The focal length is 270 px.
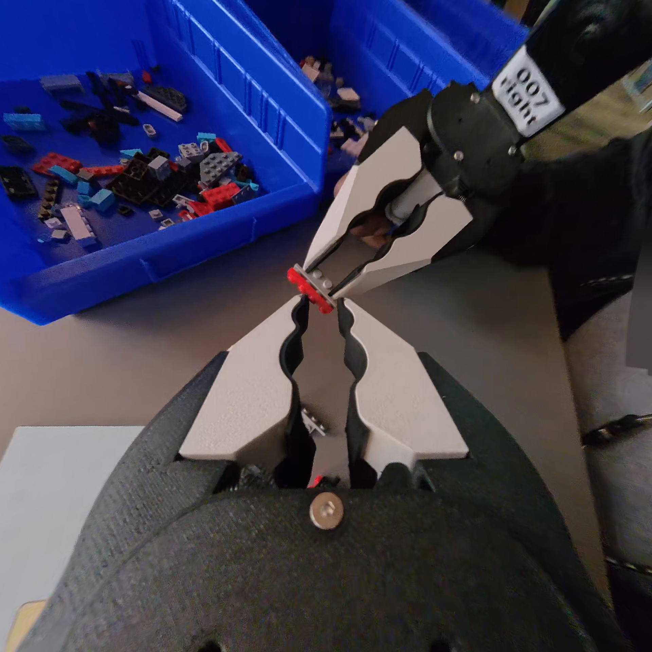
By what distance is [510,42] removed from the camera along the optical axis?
40.5cm

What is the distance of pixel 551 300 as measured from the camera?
1.028 feet

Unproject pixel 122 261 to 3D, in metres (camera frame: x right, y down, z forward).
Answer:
(-0.118, -0.037, 0.158)

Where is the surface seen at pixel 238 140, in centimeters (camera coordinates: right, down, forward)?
(-8.5, -18.0, 26.5)

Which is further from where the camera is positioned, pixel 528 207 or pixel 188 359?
pixel 528 207

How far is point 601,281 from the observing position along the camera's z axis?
295 mm

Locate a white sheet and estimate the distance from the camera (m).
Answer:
(53,494), 0.144 m

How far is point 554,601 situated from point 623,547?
0.889 ft

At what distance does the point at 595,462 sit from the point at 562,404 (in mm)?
49

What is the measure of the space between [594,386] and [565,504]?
0.118 meters

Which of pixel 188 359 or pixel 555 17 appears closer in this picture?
pixel 555 17

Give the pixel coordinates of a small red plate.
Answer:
[306,290]

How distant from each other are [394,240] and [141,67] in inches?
14.74

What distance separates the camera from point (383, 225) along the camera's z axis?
21.3cm

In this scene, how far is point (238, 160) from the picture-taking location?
261mm

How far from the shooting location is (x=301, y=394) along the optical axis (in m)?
0.200

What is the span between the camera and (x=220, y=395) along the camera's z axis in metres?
0.078

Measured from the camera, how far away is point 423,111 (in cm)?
16.3
